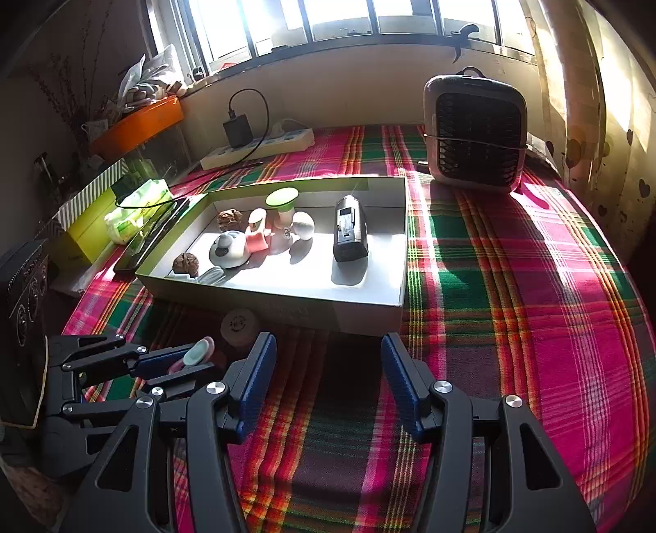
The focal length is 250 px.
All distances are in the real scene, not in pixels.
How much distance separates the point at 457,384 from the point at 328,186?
211mm

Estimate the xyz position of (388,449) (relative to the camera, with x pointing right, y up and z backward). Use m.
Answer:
(0.033, -0.093, -0.108)

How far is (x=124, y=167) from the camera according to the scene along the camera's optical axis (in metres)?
0.386

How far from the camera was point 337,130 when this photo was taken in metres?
0.492

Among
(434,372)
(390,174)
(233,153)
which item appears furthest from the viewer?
(233,153)

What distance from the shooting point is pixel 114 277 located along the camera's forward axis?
0.918ft

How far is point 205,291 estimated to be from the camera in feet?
0.560

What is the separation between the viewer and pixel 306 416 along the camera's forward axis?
129 mm

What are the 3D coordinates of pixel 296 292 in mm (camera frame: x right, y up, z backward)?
(-23, -14, -194)

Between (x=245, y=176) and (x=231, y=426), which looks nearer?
(x=231, y=426)

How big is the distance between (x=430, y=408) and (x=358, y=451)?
0.216 feet

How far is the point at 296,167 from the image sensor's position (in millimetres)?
363

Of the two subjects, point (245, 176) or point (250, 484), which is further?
point (245, 176)

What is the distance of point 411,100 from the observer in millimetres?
425

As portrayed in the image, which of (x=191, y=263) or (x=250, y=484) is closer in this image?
(x=250, y=484)

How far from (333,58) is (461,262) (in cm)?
50.1

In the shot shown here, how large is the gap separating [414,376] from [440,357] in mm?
68

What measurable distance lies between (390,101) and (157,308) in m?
0.561

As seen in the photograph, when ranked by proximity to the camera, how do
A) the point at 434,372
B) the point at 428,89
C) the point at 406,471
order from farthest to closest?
the point at 428,89 → the point at 434,372 → the point at 406,471

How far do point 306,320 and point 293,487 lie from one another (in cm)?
10.5

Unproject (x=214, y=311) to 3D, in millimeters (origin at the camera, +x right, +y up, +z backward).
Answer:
(-95, -31, -196)

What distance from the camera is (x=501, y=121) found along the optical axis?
0.563ft

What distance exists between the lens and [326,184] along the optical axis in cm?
24.6
